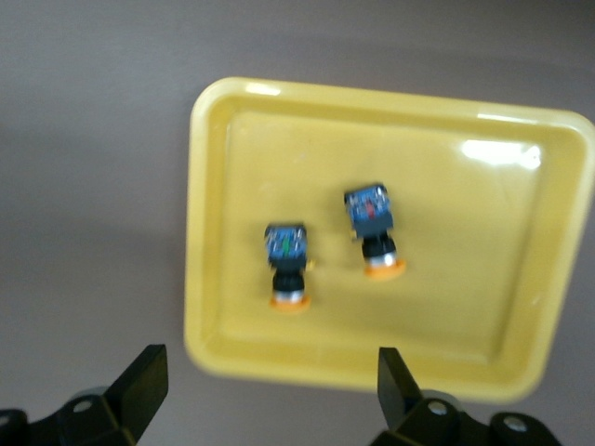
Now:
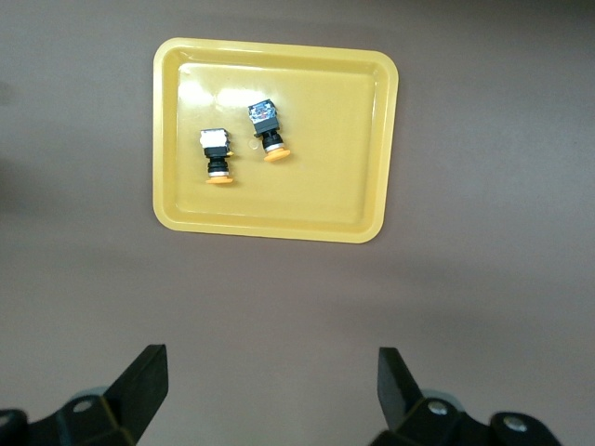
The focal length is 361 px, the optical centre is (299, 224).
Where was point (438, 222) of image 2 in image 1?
out of view
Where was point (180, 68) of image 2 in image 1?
[234, 122]
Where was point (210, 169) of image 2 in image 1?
[277, 286]
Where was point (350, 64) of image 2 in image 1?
[518, 130]
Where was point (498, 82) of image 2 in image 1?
out of view
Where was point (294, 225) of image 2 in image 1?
hidden
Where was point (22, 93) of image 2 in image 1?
out of view
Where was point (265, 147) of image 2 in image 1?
[367, 256]
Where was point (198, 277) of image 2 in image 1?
[246, 425]
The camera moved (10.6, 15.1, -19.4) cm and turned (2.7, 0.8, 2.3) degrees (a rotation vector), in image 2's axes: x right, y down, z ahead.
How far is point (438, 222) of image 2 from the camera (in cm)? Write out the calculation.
Same point in image 1: out of view, so can't triangulate
Depth ≈ 54.3 cm
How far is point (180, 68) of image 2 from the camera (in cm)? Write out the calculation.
Same point in image 1: (234, 122)
Lens distortion: small
Without the rotation = (234, 122) rotated by (-2.7, -0.8, -2.3) degrees = (226, 143)
Disparity in y = 143 − 68 = 75 px
Pixels from centre = 143 − 224 = -81 px
Depth = (focal length × move down − pixels from centre × move ahead) / disparity = (361 × 15.1 − (-81) × (-19.4)) / 75 = (5451.1 − 1571.4) / 75 = 3879.7 / 75 = 51.7 cm
